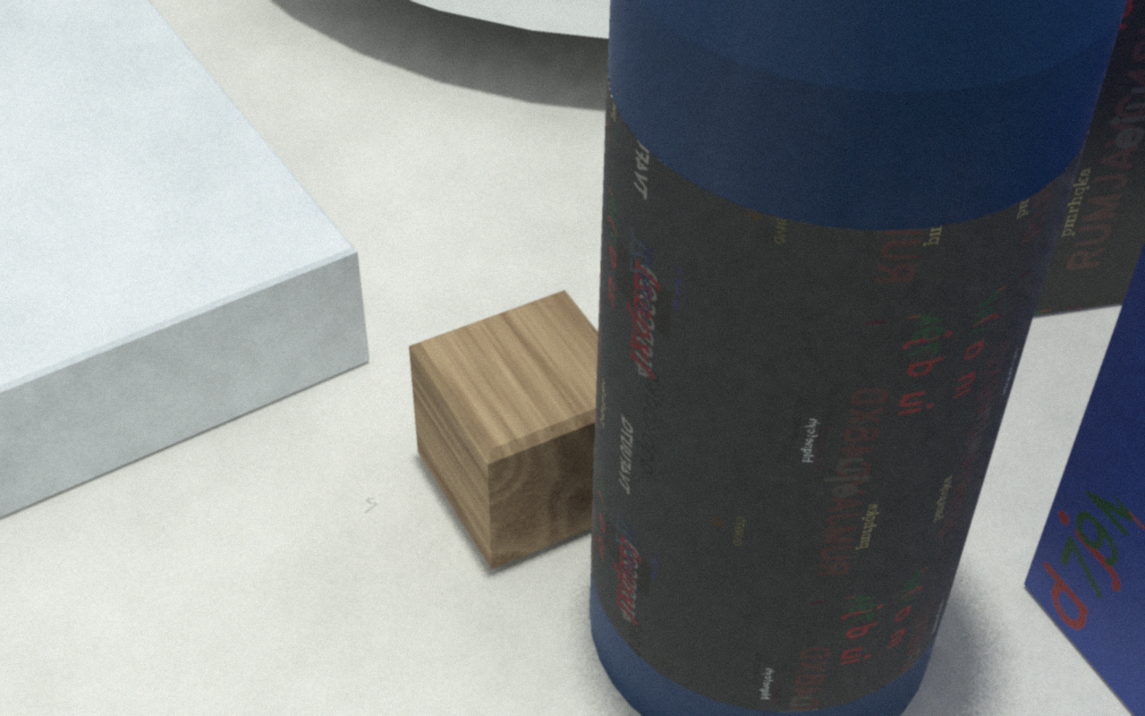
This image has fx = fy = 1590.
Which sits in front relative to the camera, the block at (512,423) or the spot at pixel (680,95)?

The spot at pixel (680,95).

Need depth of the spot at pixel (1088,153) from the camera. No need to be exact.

29 cm.

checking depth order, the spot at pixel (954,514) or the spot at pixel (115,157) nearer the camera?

The spot at pixel (954,514).

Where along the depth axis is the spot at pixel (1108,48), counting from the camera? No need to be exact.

17 cm.

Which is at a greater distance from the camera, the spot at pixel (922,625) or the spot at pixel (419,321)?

The spot at pixel (419,321).

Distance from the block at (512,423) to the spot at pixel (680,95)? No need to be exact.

10 cm.

